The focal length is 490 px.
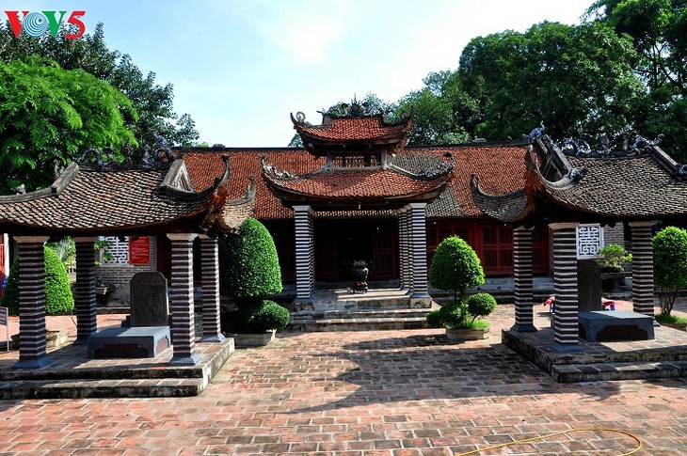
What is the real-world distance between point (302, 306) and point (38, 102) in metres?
11.9

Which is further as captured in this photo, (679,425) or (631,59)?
(631,59)

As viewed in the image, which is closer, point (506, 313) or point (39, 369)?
point (39, 369)

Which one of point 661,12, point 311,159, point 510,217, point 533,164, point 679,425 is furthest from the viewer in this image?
point 661,12

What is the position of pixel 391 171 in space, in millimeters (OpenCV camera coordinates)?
(1705, -2025, 17625)

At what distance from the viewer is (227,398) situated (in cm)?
894

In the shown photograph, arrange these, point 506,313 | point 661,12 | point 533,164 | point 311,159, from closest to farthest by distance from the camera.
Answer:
point 533,164 < point 506,313 < point 311,159 < point 661,12

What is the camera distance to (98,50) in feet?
96.0

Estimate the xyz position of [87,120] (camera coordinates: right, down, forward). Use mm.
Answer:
(-10185, -4261, 19516)

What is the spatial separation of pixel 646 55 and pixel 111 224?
1450 inches

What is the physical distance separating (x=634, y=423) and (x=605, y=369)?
226 centimetres

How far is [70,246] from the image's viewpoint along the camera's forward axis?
23.1 metres

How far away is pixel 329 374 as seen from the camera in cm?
1031

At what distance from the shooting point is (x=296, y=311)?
51.8 feet

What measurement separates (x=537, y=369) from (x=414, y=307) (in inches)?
239

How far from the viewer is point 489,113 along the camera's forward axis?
33.3 metres

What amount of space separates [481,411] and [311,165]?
724 inches

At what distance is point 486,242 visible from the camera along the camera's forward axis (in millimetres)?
22000

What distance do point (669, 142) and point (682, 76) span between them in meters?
7.93

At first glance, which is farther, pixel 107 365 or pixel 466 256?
pixel 466 256

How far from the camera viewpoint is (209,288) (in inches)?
476

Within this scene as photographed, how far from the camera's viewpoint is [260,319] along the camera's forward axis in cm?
1311

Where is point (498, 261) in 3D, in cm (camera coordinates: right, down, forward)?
(692, 151, 2197)
